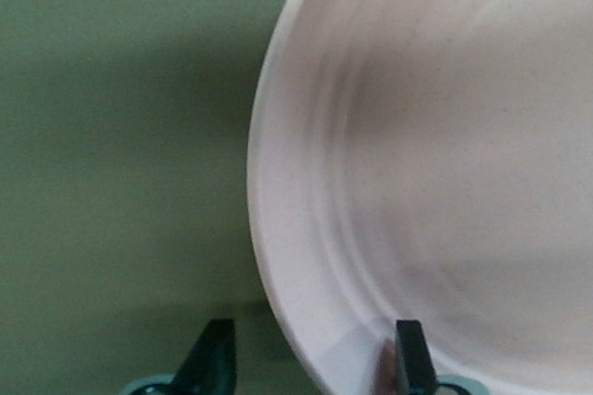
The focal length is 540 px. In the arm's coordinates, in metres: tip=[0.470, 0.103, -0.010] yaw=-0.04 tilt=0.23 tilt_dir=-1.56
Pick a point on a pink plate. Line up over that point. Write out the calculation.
Pink plate: at (564, 111)
Going straight down, the gripper lands at: (311, 348)
Gap right in the image ≈ 0.069 m
Gap up in the image ≈ 0.073 m
Image right, in the arm's axes = (cos(yaw), sin(yaw)) = (cos(-0.04), sin(-0.04)) = (0.999, -0.040)
Image up, in the arm's axes = (-sin(yaw), cos(yaw)) = (0.040, 0.999)
Move = gap right * image right + gap up * image up = 0.069 * (0.999, -0.040) + 0.073 * (0.040, 0.999) = (0.072, 0.070) m
Target = tip + move = (0.470, 0.103) + (0.072, 0.070) = (0.542, 0.173) m
Distance to move = sqrt(0.072^2 + 0.070^2) = 0.100 m
Lined up to begin with (within 0.02 m)? 0.100 >= 0.02, so no
